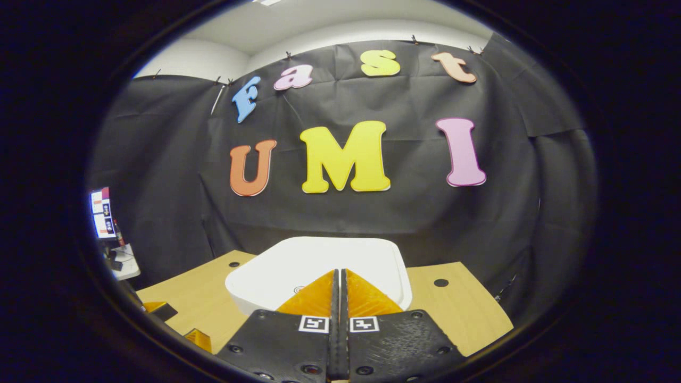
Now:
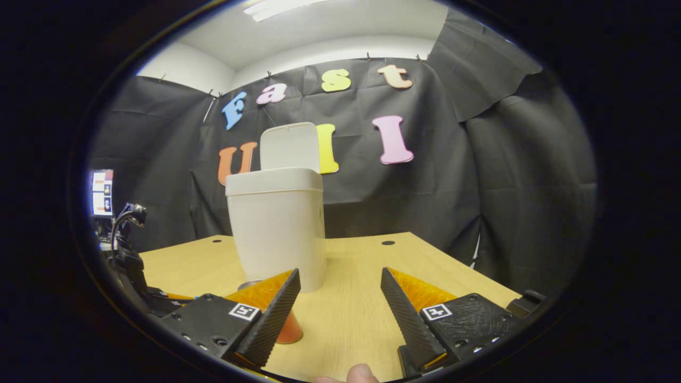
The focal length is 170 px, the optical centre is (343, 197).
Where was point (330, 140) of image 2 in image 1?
[379, 144]
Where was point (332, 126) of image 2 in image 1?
[381, 125]
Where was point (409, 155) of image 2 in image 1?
[482, 177]
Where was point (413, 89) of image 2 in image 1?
[478, 85]
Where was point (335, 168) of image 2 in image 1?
[386, 185]
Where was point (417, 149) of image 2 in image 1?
[488, 167]
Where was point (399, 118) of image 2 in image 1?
[469, 123]
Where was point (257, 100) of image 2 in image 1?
[275, 85]
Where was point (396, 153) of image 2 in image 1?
[466, 173]
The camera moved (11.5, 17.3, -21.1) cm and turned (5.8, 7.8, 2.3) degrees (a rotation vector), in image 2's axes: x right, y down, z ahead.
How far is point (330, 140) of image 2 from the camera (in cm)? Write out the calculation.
Match in image 1: (379, 144)
Lens distortion: too large to triangulate
Estimated depth: about 84.6 cm
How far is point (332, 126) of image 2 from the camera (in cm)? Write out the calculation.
Match in image 1: (381, 125)
Lens distortion: too large to triangulate
Estimated depth: about 84.9 cm
